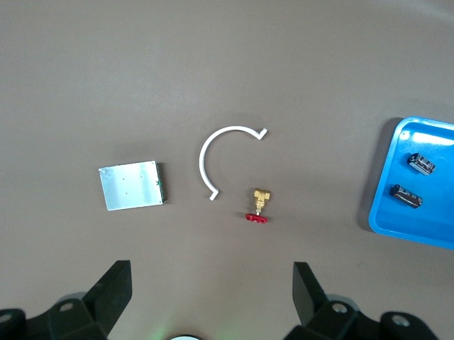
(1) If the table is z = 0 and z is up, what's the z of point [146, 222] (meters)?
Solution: 0.000 m
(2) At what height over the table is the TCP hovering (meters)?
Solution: 0.472 m
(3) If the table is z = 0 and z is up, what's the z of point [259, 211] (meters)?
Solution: 0.023 m
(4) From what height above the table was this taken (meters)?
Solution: 0.624 m
